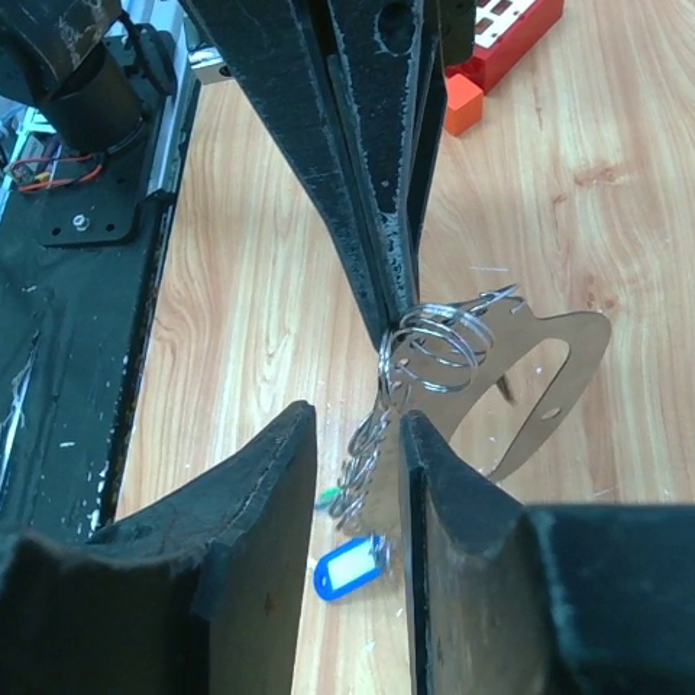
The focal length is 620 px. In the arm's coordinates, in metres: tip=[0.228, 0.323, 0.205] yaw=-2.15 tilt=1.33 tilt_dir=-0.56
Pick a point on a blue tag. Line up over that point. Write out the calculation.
Blue tag: at (349, 566)
Where the gripper would land: (405, 539)
Offset right in the picture ≈ -0.028 m
Offset up in the picture ≈ -0.014 m
Picture right, in the arm's axes = (cos(yaw), sin(yaw)) = (cos(-2.15), sin(-2.15)) = (-0.547, -0.837)
Picture up, in the arm's axes = (-sin(yaw), cos(yaw)) = (0.837, -0.547)
Move = offset right × picture right + offset up × picture up = -0.028 × (-0.547, -0.837) + (-0.014) × (0.837, -0.547) = (0.004, 0.031) m
Goal = tip + move = (0.228, 0.323) + (0.004, 0.031) = (0.232, 0.354) m
Length of the move = √(0.004² + 0.031²) = 0.031 m
Lined up before the move (within 0.02 m)? 0.031 ≥ 0.02, so no
